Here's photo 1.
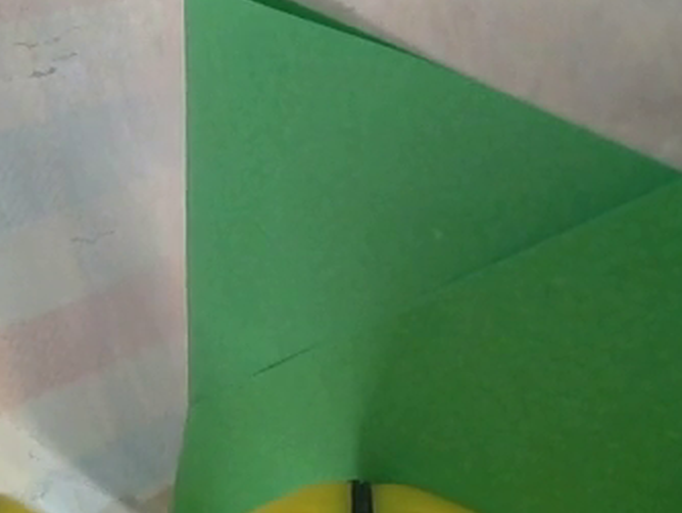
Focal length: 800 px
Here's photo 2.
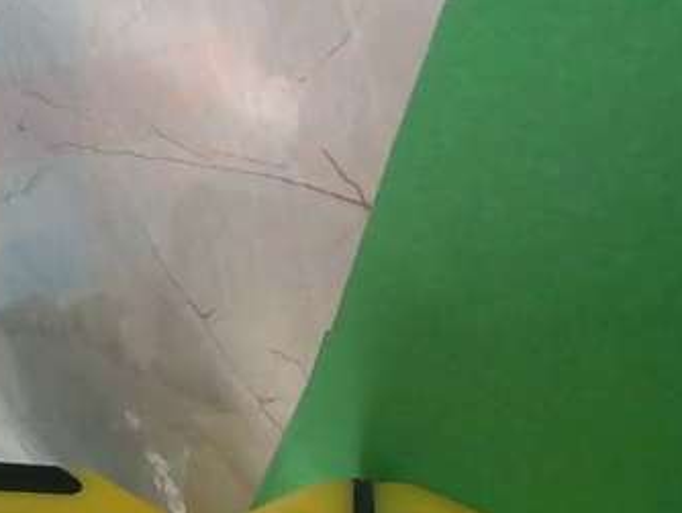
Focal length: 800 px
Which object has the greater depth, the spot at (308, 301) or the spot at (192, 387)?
It's the spot at (192, 387).
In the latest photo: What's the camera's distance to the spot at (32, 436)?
Roughly 181 millimeters.
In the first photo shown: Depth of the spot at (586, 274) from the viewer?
Maybe 61 millimeters.
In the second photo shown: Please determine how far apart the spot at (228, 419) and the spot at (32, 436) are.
I'd say 81 millimeters.
